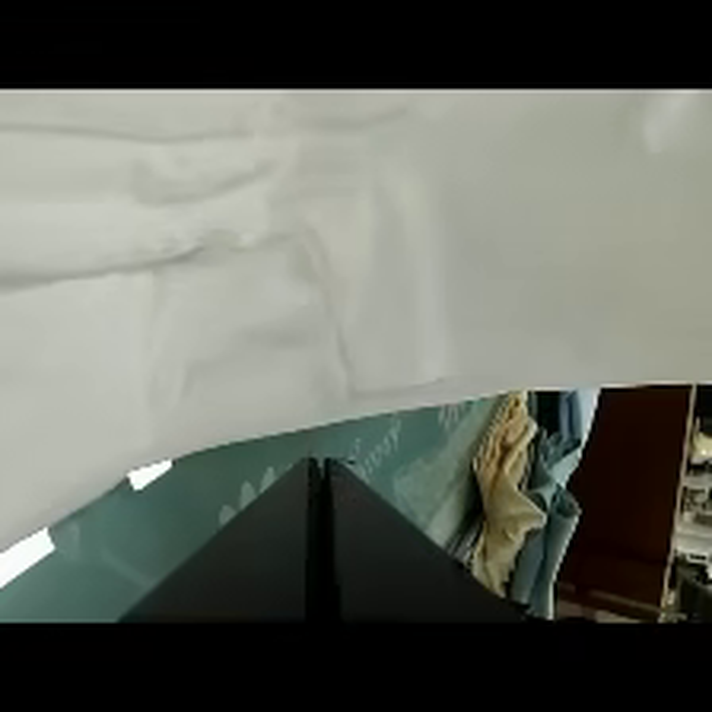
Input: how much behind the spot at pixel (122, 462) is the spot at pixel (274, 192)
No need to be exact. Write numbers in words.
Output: seven centimetres
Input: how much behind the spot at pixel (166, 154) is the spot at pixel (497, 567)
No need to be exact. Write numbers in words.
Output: forty-nine centimetres
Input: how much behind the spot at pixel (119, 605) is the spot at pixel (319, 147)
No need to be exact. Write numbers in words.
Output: nine centimetres
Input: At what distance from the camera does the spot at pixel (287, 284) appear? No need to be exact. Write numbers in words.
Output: thirty-nine centimetres
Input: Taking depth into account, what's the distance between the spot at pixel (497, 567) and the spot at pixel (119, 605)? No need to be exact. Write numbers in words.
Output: fifty-six centimetres
